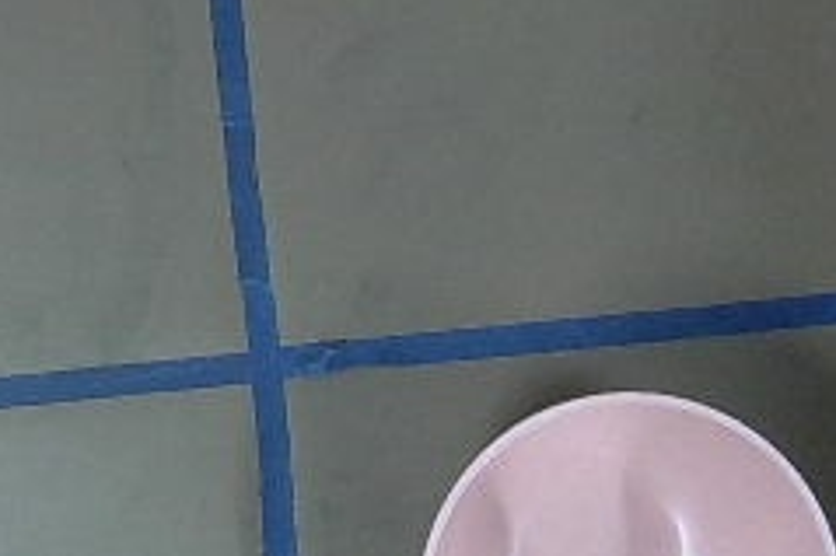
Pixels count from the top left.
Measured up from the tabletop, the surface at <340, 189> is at 0.000 meters.
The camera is 0.504 meters above the tabletop.
